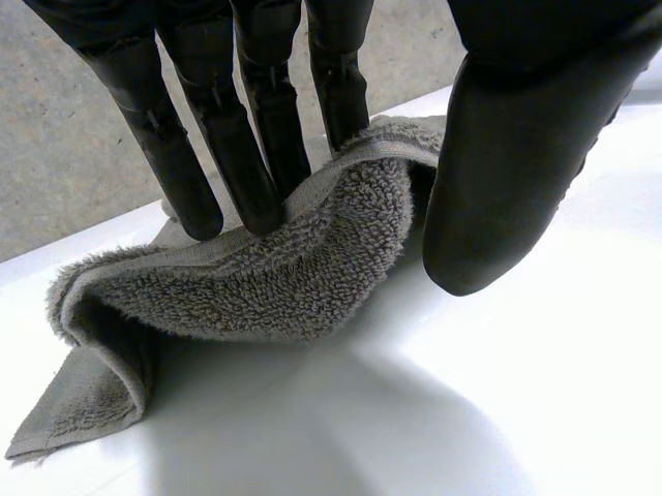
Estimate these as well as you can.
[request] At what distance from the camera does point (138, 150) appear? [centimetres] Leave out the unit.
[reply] 60.9
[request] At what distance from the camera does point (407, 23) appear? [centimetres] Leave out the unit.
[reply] 77.5
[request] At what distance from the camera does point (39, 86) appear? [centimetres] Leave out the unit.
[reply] 53.4
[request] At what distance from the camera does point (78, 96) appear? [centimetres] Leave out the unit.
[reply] 55.6
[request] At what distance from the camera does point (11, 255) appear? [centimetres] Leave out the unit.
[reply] 56.2
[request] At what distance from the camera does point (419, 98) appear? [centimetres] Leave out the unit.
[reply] 80.9
